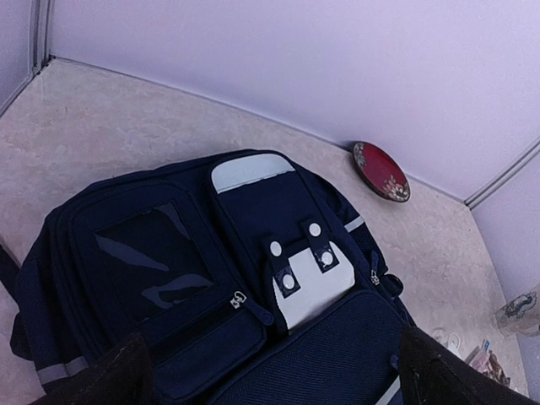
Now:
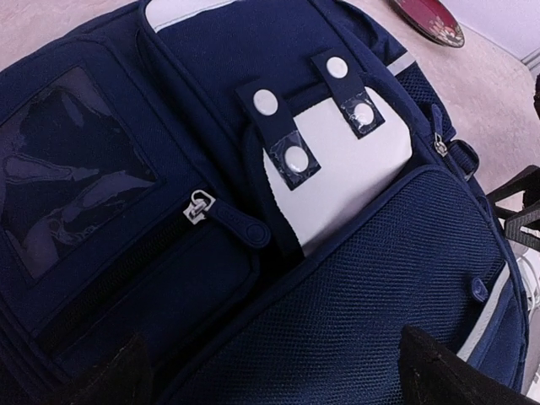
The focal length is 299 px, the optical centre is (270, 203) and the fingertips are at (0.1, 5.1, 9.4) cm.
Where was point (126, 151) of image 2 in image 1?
[198, 262]
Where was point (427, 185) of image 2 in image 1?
[362, 301]
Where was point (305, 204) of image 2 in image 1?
[291, 306]
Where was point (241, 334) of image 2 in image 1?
[253, 371]
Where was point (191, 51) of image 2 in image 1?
[236, 210]
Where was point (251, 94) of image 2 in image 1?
[269, 243]
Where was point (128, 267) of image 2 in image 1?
[198, 326]
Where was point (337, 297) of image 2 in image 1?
[308, 358]
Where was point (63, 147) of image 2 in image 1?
[160, 249]
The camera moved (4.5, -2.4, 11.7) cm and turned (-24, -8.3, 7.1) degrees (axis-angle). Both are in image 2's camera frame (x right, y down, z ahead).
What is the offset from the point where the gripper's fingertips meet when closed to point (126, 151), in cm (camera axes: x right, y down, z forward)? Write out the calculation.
In image 1: (198, 262)
Lens distortion: too large to triangulate
Depth by eye ~ 12.8 cm
Right of the camera ~ -6.8 cm
Down from the camera ~ -2.4 cm
Offset = (right, down, depth) - fingertips = (-6.8, -2.4, 12.8) - (0.1, 5.1, 9.4) = (-6.9, -7.5, 3.4) cm
Between the fingers? no
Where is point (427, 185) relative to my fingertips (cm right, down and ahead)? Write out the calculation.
In image 1: (362, 301)
Lens distortion: too large to triangulate
Depth by eye ~ 16.9 cm
Right of the camera ~ 9.8 cm
Down from the camera ~ -1.1 cm
Offset = (right, down, depth) - fingertips = (9.8, -1.1, 16.9) - (0.1, 5.1, 9.4) = (9.7, -6.2, 7.5) cm
Between the fingers? no
